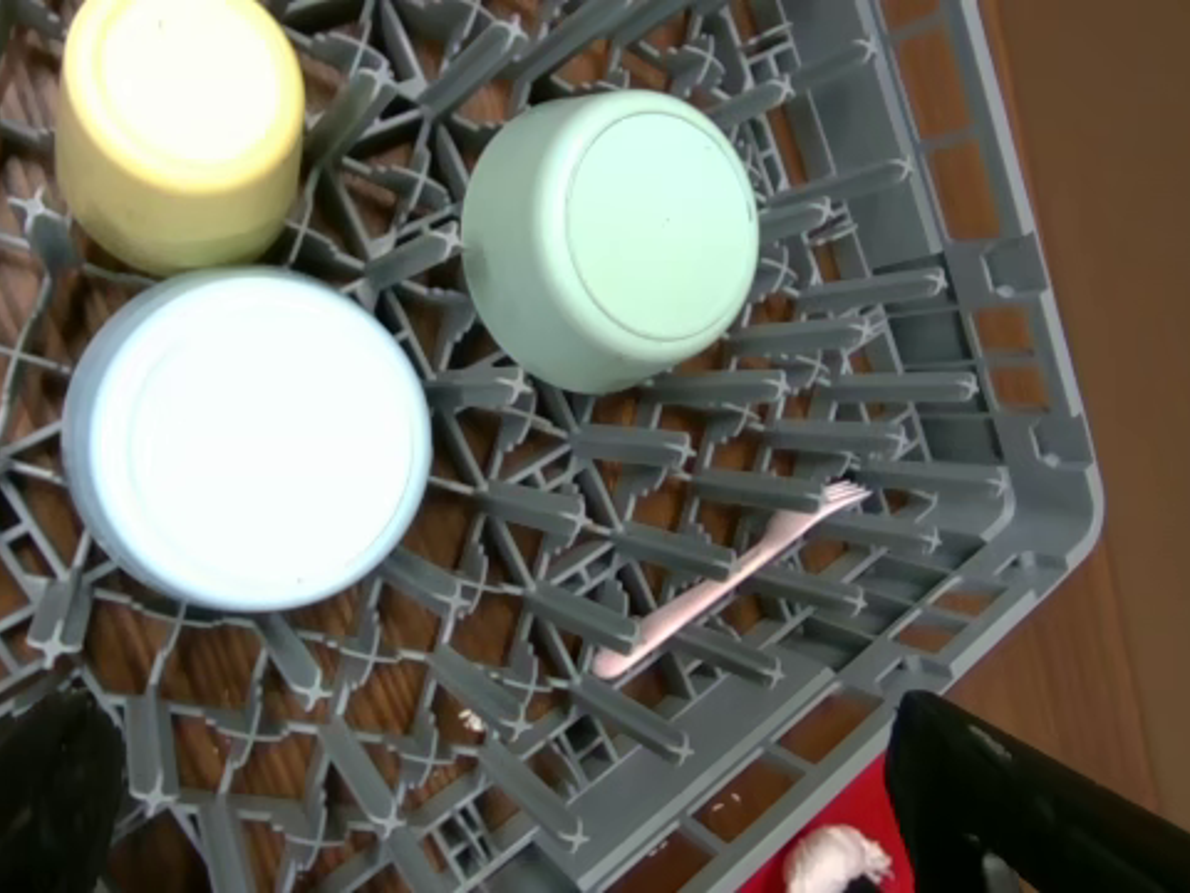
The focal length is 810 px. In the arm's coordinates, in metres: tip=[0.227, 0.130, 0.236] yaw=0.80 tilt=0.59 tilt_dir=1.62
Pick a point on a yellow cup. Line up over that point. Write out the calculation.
Yellow cup: pixel (179, 125)
Where the gripper would land: (280, 545)
Offset right in the picture ≈ -0.027 m
Offset up in the picture ≈ 0.116 m
Picture right, in the arm's axes = (cos(yaw), sin(yaw)) = (cos(0.80), sin(0.80)) = (0.697, 0.717)
Picture up, in the arm's axes = (-sin(yaw), cos(yaw)) = (-0.717, 0.697)
Move = offset right × picture right + offset up × picture up = -0.027 × (0.697, 0.717) + 0.116 × (-0.717, 0.697) = (-0.102, 0.061) m
Target = tip + move = (0.227, 0.130) + (-0.102, 0.061) = (0.125, 0.191) m
Distance to move = √((-0.102)² + 0.061²) = 0.119 m
Lined up before moving (within 0.02 m)? 0.119 ≥ 0.02, so no
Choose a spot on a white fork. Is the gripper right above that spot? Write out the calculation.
White fork: pixel (678, 613)
Where the gripper would land: (280, 545)
Offset right in the picture ≈ 0.192 m
Offset up in the picture ≈ -0.052 m
Picture right, in the arm's axes = (cos(yaw), sin(yaw)) = (cos(0.80), sin(0.80)) = (0.697, 0.717)
Picture up, in the arm's axes = (-sin(yaw), cos(yaw)) = (-0.717, 0.697)
Move = offset right × picture right + offset up × picture up = 0.192 × (0.697, 0.717) + (-0.052) × (-0.717, 0.697) = (0.171, 0.101) m
Target = tip + move = (0.227, 0.130) + (0.171, 0.101) = (0.398, 0.231) m
Distance to move = √(0.171² + 0.101²) = 0.199 m
Lined up (within 0.02 m)? 0.199 ≥ 0.02, so no
